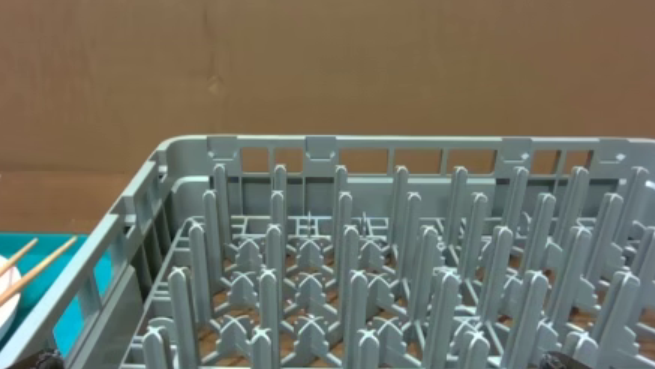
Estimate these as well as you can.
From the viewpoint of this photo, the spot at <110, 263> is 341 mm away.
Compared with the spot at <511, 149>, the spot at <406, 92> is farther from the lens by 108 mm.
Straight-line distance, the spot at <616, 84> to the spot at <495, 96>: 138 mm.
In camera coordinates, the spot at <525, 173> has a depth of 469 mm.
The spot at <206, 56> appears at a camera distance of 571 mm.
In this image, the depth of the spot at <495, 96> is roughly 592 mm.
Measured point to point, the spot at <110, 263> and the spot at <511, 149> are 373 mm apart.
Going straight from the spot at <406, 92> to the spot at <206, 56> covers 242 mm.
